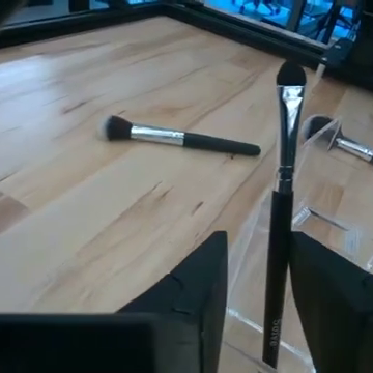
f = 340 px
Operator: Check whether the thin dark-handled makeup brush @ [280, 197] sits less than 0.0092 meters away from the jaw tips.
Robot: no
